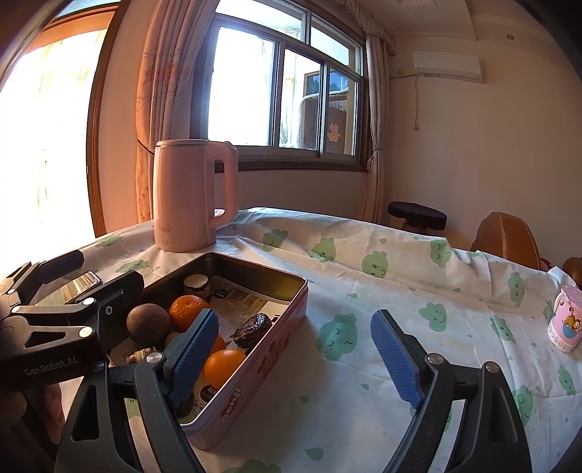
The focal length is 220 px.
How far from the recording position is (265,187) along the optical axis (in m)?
1.393

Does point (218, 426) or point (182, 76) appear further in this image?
point (182, 76)

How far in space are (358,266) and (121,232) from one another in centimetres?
50.0

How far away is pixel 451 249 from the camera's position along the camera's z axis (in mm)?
324

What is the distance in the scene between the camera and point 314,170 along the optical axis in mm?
1652

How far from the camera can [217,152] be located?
1.171ft

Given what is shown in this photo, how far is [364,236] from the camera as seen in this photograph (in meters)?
0.380

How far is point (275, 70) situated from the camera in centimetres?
116.6

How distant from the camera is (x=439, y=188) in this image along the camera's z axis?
1926 mm

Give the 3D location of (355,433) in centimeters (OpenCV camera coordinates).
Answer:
(4.7, 13.8, 12.2)

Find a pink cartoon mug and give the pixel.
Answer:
(566, 319)

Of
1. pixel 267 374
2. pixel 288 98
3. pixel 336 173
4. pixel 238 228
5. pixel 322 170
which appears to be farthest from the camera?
pixel 336 173

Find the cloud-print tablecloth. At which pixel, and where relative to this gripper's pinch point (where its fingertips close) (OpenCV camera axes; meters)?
[382,291], offset (0.129, 0.024, 0.177)

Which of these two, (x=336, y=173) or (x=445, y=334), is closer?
(x=445, y=334)

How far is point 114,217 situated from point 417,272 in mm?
1168

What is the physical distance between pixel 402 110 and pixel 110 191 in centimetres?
271.2

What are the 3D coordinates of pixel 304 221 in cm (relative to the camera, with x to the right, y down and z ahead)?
(2.1, -5.7, 42.6)

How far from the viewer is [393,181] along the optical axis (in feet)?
7.492

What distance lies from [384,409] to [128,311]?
262 millimetres
